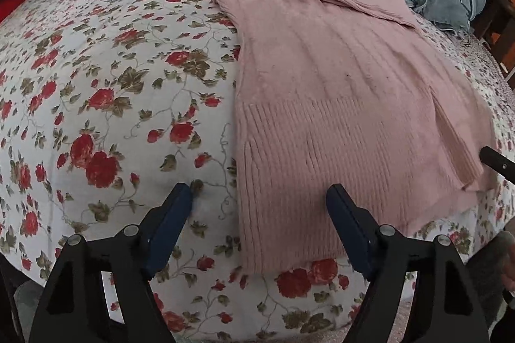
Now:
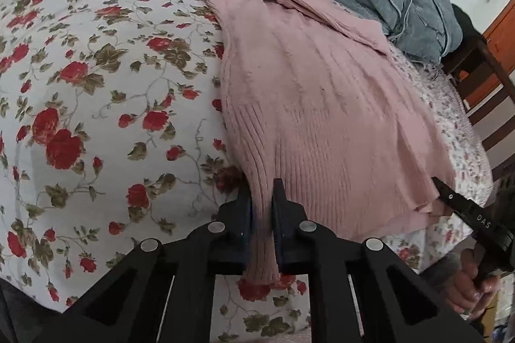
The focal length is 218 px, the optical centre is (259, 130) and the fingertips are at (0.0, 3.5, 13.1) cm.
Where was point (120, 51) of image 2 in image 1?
[142, 72]
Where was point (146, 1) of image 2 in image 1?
[160, 19]
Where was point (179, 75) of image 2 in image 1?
[200, 85]
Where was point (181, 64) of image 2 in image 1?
[201, 74]
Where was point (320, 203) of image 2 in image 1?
[359, 193]
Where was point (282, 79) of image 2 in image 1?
[303, 72]
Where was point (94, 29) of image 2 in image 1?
[115, 55]
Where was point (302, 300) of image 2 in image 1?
[344, 295]
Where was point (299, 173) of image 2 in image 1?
[333, 164]
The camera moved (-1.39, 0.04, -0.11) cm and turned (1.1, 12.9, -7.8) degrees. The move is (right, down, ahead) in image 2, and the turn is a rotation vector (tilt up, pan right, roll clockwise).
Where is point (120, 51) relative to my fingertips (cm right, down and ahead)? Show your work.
In image 1: (142, 72)
Lens distortion: too large to triangulate
Estimated depth ≈ 11.8 cm
Right of the camera ≈ -9.4 cm
Down from the camera ≈ -5.3 cm
Offset = (right, down, depth) - fingertips = (-9.4, -5.3, 11.8) - (0.0, 3.5, 13.1) = (-9.4, -8.8, -1.3) cm
Would the fingertips close on that exact spot? no
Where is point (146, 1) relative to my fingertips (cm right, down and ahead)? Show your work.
In image 1: (160, 19)
Lens distortion: too large to triangulate
Estimated depth ≈ 16.1 cm
Right of the camera ≈ -10.8 cm
Down from the camera ≈ -12.4 cm
Offset = (right, down, depth) - fingertips = (-10.8, -12.4, 16.1) - (0.0, 3.5, 13.1) = (-10.8, -15.9, 3.0) cm
Would the fingertips close on that exact spot? no
